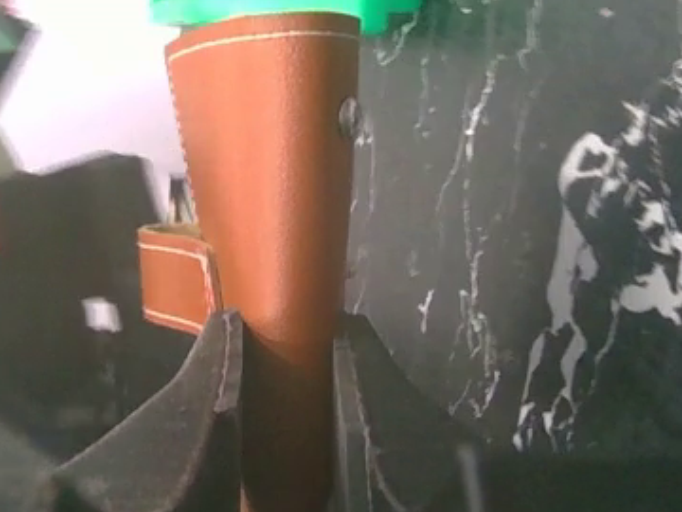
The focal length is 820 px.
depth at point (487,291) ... 0.248 m
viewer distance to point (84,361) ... 0.292 m
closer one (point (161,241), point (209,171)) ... point (209,171)
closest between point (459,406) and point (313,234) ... point (313,234)
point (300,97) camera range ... 0.121 m
